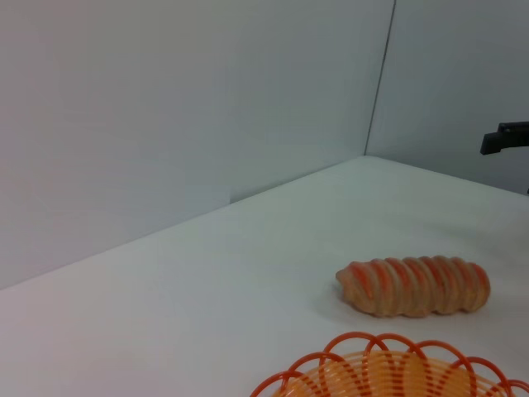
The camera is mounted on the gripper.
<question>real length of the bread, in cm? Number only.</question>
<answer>13.1</answer>
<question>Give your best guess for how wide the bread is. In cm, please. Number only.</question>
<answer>5.4</answer>
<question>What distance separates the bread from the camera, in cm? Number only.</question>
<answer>43.1</answer>
